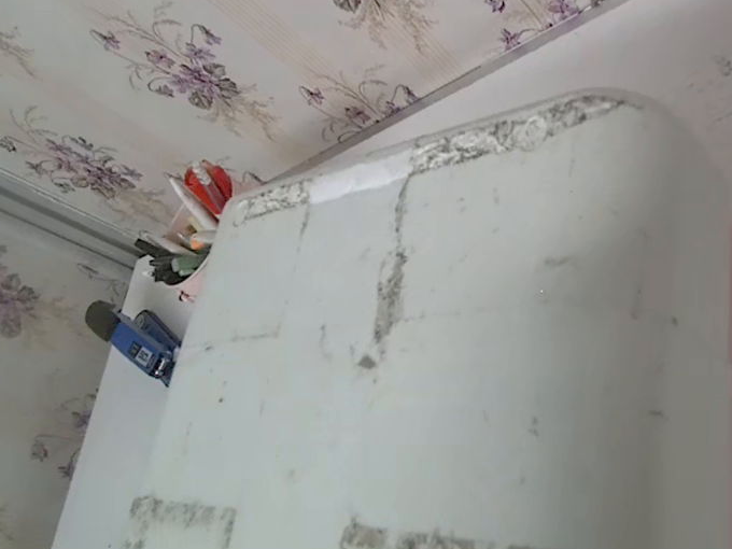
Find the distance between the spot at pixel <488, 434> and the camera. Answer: Close to 0.159 m.
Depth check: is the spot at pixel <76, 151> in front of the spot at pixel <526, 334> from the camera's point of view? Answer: No
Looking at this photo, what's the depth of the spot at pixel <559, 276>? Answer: It's 0.159 m away.
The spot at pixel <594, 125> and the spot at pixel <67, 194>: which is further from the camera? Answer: Looks like the spot at pixel <67, 194>.
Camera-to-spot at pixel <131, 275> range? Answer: I'd say 1.022 m.
